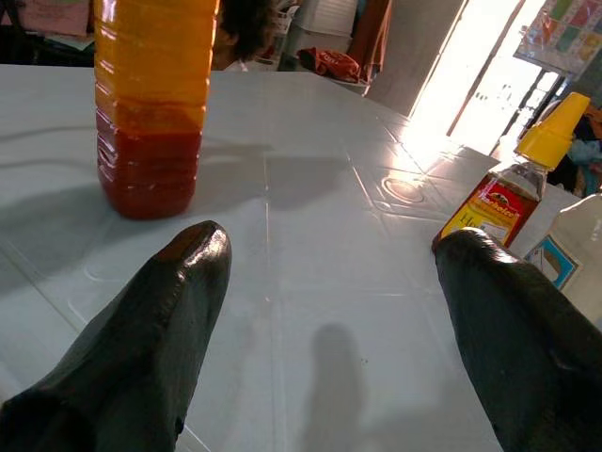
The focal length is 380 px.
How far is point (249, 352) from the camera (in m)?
0.193
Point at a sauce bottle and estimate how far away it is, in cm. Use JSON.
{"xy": [153, 42], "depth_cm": 18.7}
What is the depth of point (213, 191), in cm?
31.1
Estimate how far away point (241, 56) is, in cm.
105.6
